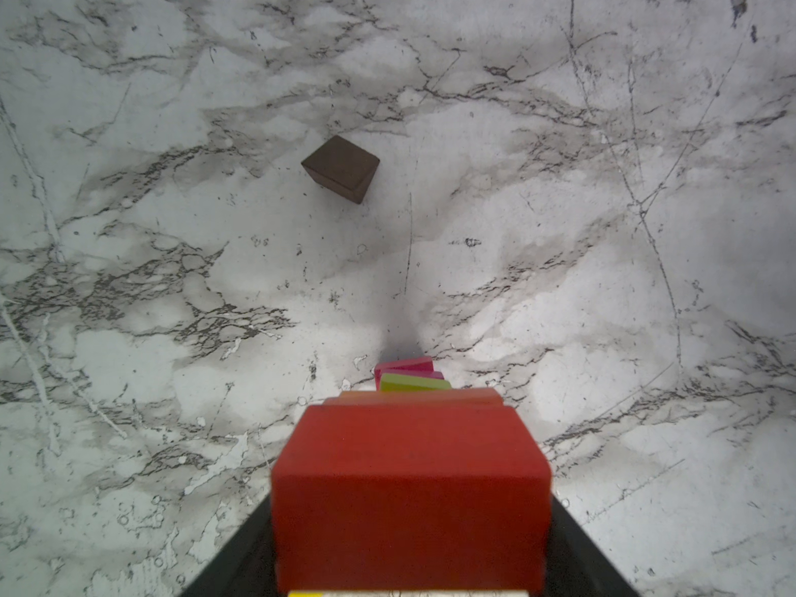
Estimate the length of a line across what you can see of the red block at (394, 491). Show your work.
Actual span ≈ 5.8 cm
Endpoints: (271, 491), (551, 491)
Span in the image = 551 - 271 = 280 px
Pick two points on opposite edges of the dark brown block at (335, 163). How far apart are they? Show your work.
Actual span ≈ 3.2 cm
Endpoints: (314, 152), (370, 183)
Span in the image = √((370 - 314)² + (183 - 152)²) = 64 px
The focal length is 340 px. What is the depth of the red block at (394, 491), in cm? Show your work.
Distance = focal length · actual span / span in the image = 340 · 5.8 / 280 = 7.0 cm
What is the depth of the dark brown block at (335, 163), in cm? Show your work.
Distance = focal length · actual span / span in the image = 340 · 3.2 / 64 = 17.0 cm
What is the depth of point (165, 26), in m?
0.19
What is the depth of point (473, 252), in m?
0.20
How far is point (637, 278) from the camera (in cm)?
20.0
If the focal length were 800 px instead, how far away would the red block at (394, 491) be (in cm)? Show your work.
Distance = focal length · actual span / span in the image = 800 · 5.8 / 280 = 16.6 cm
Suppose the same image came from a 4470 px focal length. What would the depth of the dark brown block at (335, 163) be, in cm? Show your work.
Distance = focal length · actual span / span in the image = 4470 · 3.2 / 64 = 223.5 cm
